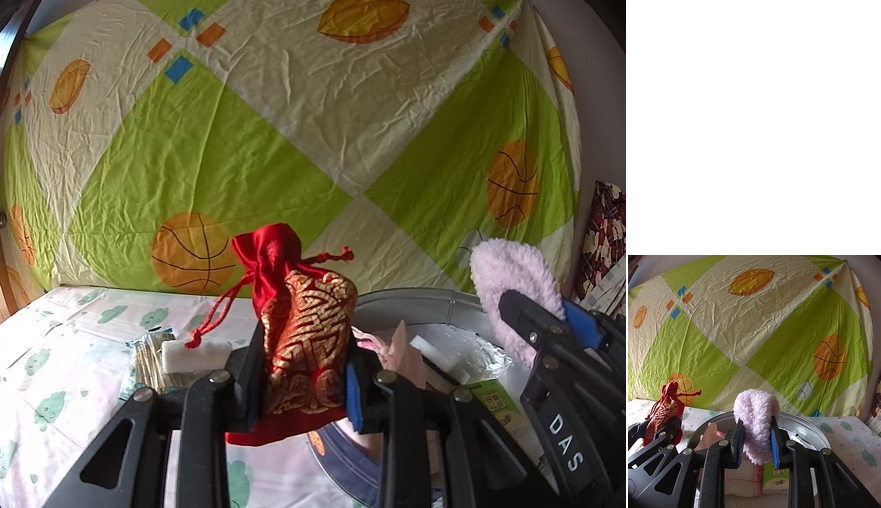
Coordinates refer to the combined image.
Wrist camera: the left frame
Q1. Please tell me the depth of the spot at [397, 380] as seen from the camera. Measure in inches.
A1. Somewhere near 3.0in.

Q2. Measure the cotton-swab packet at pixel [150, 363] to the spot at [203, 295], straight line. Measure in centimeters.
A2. That's roughly 19.6cm.

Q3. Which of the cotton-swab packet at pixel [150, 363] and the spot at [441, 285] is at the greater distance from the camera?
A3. The more distant is the spot at [441, 285].

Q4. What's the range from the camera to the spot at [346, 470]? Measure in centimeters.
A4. About 11.3cm.

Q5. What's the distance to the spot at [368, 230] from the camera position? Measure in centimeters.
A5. 37.6cm.

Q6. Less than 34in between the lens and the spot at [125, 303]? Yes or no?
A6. yes

